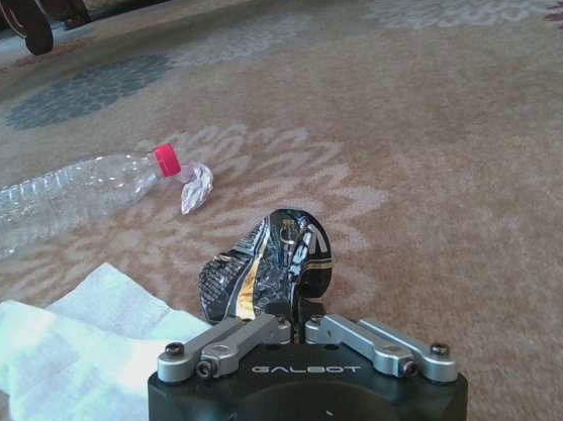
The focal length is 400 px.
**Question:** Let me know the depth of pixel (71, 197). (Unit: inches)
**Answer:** 14.5 in

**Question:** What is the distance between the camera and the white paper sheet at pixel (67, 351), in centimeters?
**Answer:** 24.6 cm

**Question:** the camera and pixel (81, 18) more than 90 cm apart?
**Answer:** Yes

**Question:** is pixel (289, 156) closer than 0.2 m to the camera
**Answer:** No

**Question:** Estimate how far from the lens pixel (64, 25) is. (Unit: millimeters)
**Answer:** 1823 mm

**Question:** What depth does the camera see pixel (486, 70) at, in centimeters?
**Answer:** 46.4 cm

